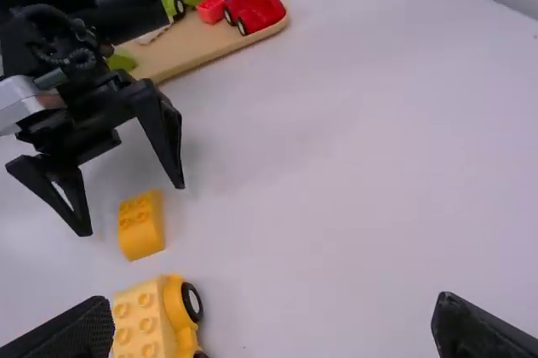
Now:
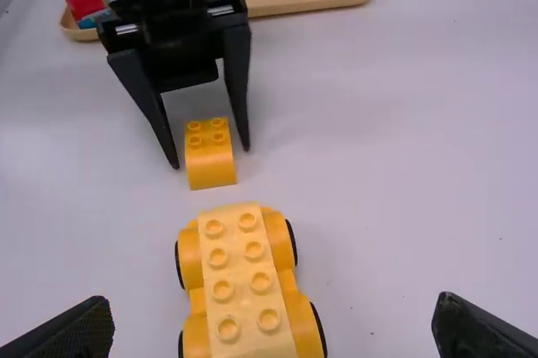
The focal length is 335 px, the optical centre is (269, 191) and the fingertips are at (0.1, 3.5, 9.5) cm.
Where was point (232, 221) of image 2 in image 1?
[134, 301]
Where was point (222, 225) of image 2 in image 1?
[126, 307]
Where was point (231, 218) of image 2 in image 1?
[134, 298]
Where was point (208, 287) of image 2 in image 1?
out of view
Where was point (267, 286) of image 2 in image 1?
[152, 354]
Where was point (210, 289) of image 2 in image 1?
out of view
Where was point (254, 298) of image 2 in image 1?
out of view
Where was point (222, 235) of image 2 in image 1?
[127, 315]
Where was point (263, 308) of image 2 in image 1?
out of view
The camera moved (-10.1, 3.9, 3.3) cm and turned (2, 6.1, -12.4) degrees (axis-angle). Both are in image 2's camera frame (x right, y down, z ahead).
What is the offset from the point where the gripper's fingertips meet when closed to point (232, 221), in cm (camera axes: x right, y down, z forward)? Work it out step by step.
Same point in image 1: (134, 301)
Lens distortion: small
Corrected for the turn = (134, 301) rotated by (-2, -6.1, 12.4) degrees = (65, 283)
Shift in x = 65 - 232 = -167 px
Pixels from centre = 65 - 269 = -204 px
Depth = (focal length * move right - pixels from centre * move ahead) / shift = (335 * (-10.1) - (-204) * 3.3) / (-167) = (-3383.5 - (-673.2)) / (-167) = -2710.3 / (-167) = 16.2 cm
Right of the camera = (x - centre x) * depth / focal length = (232 - 269) * 16.2 / 335 = -1.8 cm
Down from the camera = (y - centre y) * depth / focal length = (221 - 191) * 16.2 / 335 = 1.5 cm
From the fingertips = (right, down, depth) - fingertips = (-1.8, 1.5, 16.2) - (0.1, 3.5, 9.5) = (-1.9, -2.0, 6.7) cm
If I closed now, would that point be between the fingertips? no
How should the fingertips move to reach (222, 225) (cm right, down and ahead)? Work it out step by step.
Same point in image 1: (126, 307)
Lens distortion: small
Corrected for the turn = (126, 307) rotated by (-2, -6.1, 12.4) degrees = (55, 287)
Shift in x = 55 - 222 = -167 px
Pixels from centre = 55 - 269 = -214 px
Depth = (focal length * move right - pixels from centre * move ahead) / shift = (335 * (-10.1) - (-214) * 3.3) / (-167) = (-3383.5 - (-706.2)) / (-167) = -2677.3 / (-167) = 16.0 cm
Right of the camera = (x - centre x) * depth / focal length = (222 - 269) * 16.0 / 335 = -2.2 cm
Down from the camera = (y - centre y) * depth / focal length = (225 - 191) * 16.0 / 335 = 1.6 cm
From the fingertips = (right, down, depth) - fingertips = (-2.2, 1.6, 16.0) - (0.1, 3.5, 9.5) = (-2.3, -1.9, 6.5) cm
If I closed now, would that point be between the fingertips? no
